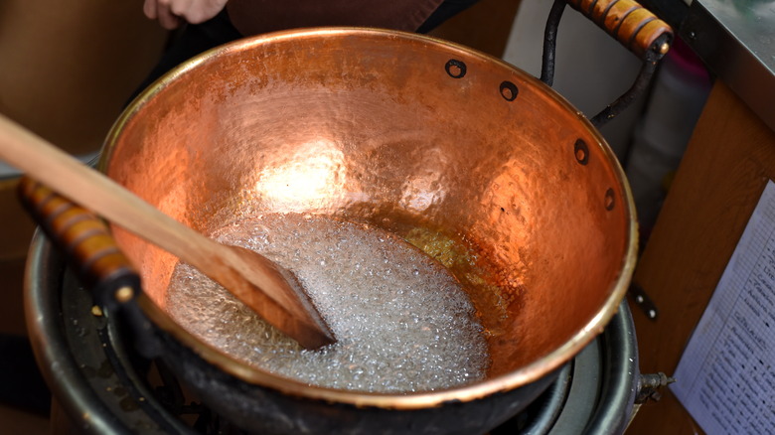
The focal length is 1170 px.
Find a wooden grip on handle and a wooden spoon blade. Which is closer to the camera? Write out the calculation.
Wooden grip on handle: pixel (81, 242), depth ≈ 73.2 cm
Wooden spoon blade: pixel (276, 298), depth ≈ 88.5 cm
Depths: 73.2 < 88.5
Answer: wooden grip on handle
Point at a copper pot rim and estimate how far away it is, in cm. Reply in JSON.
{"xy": [376, 396], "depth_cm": 75.5}
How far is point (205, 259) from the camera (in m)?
0.83
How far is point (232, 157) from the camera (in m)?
1.07
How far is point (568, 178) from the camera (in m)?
0.99
